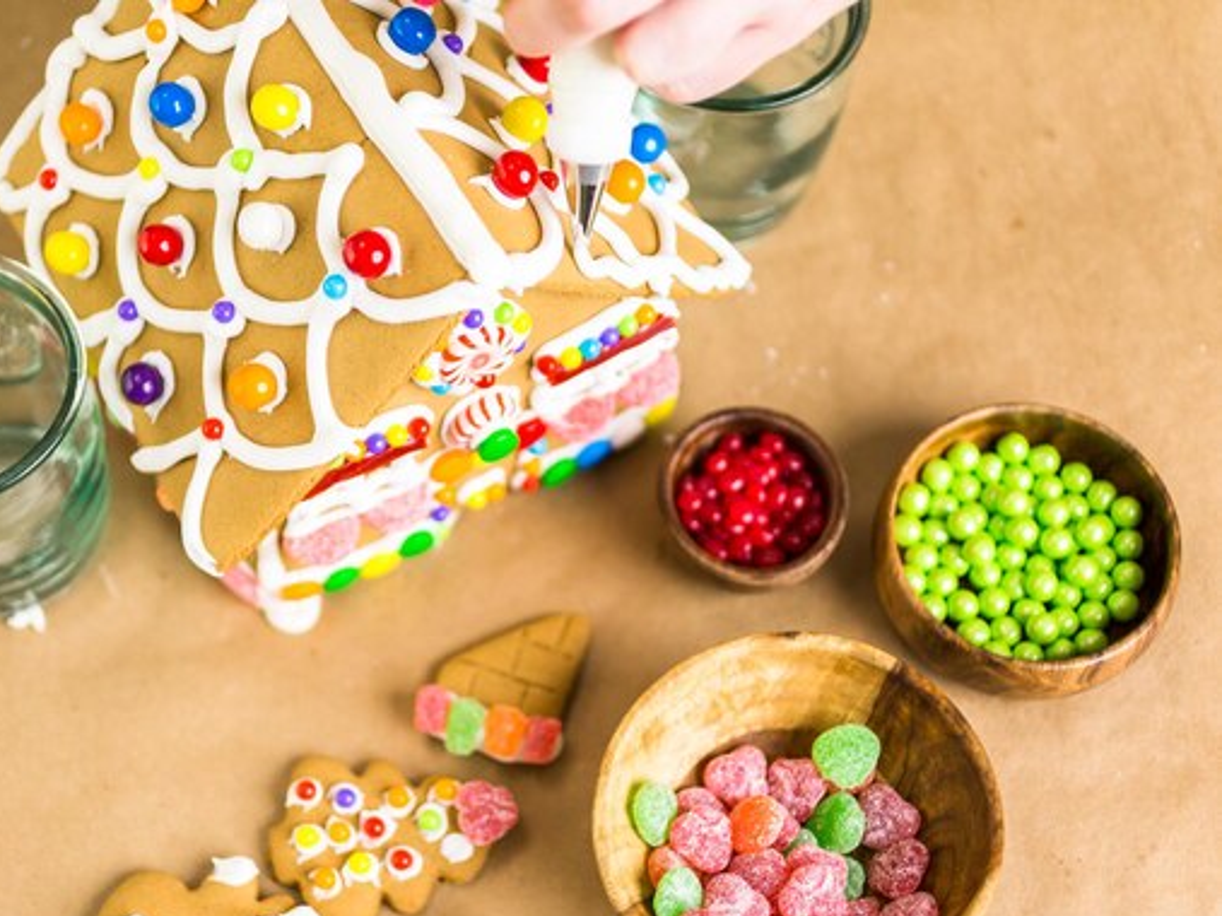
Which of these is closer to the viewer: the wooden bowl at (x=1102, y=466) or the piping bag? The piping bag
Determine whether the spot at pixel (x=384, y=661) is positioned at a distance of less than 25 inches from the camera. No
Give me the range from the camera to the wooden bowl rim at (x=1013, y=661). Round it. 31 inches
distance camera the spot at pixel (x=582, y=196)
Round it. 28 inches
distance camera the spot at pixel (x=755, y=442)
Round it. 33 inches
